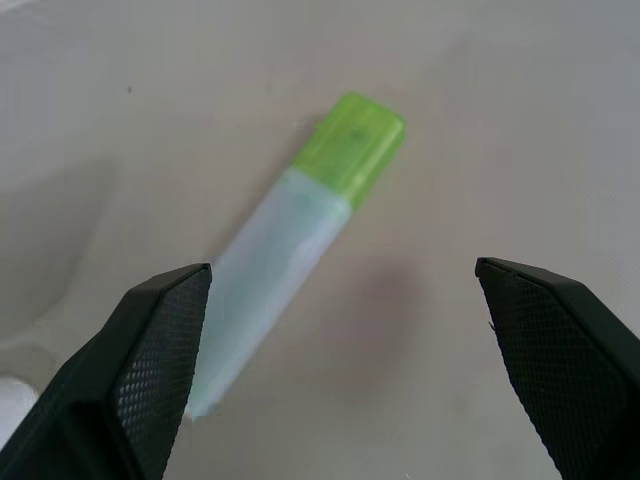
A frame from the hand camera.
camera range to the spot at pixel (412, 302) (mm): 125
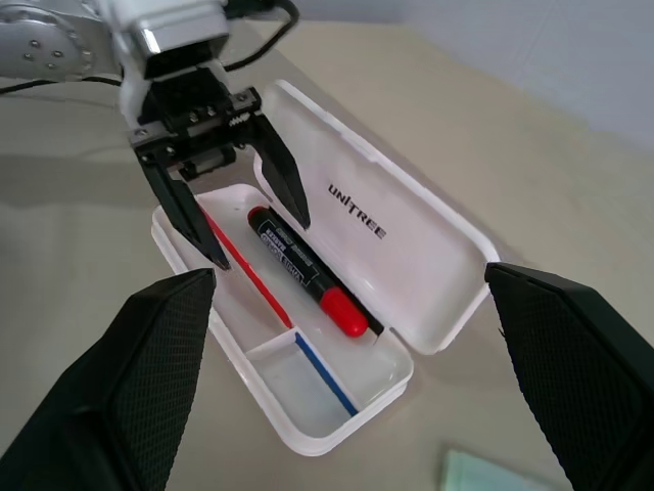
camera range to the spot at pixel (280, 411) (mm): 203
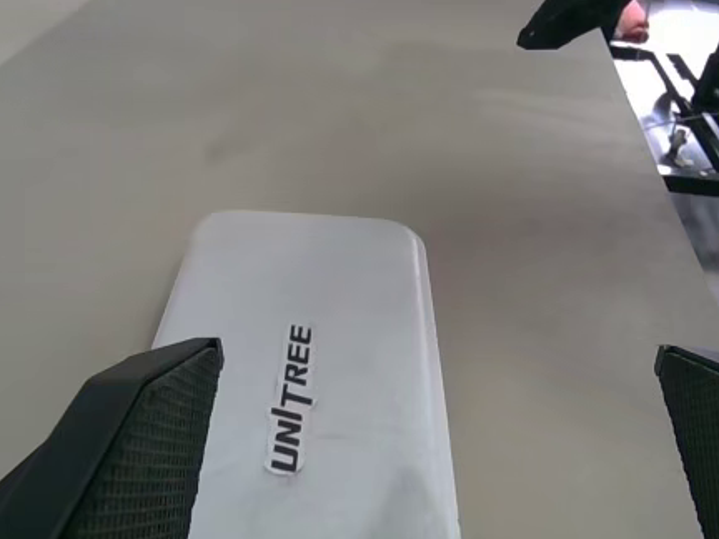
camera range to the spot at pixel (260, 150) (mm): 354
